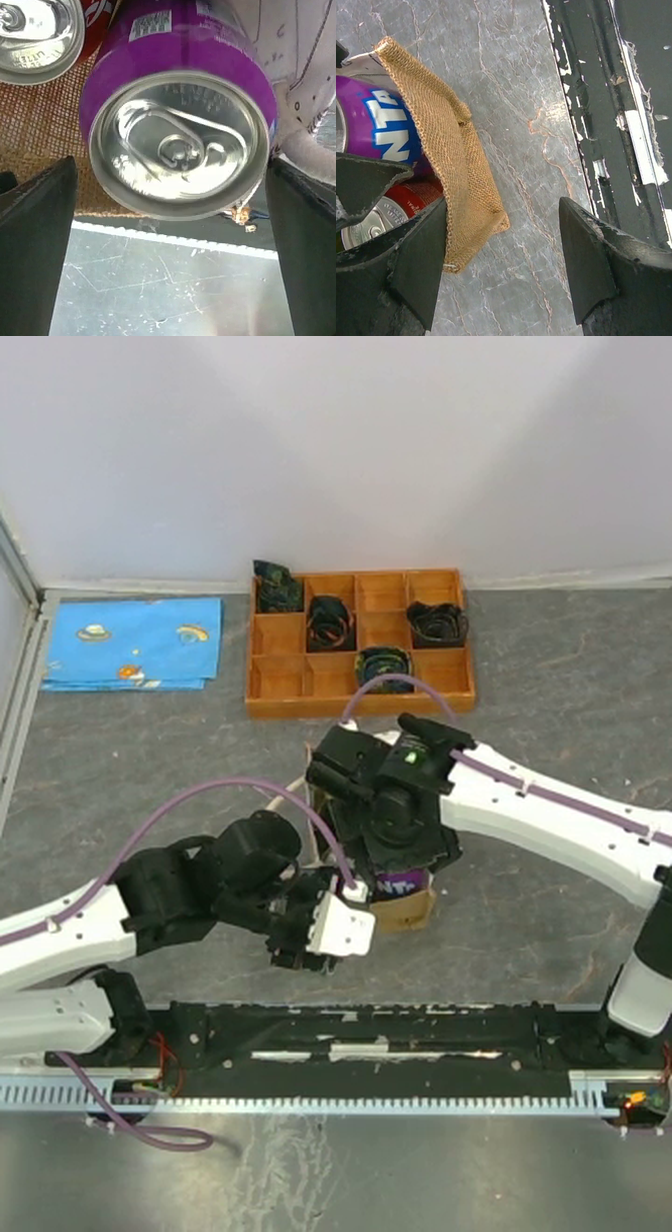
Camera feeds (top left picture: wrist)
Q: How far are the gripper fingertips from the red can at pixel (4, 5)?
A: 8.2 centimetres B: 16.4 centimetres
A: A
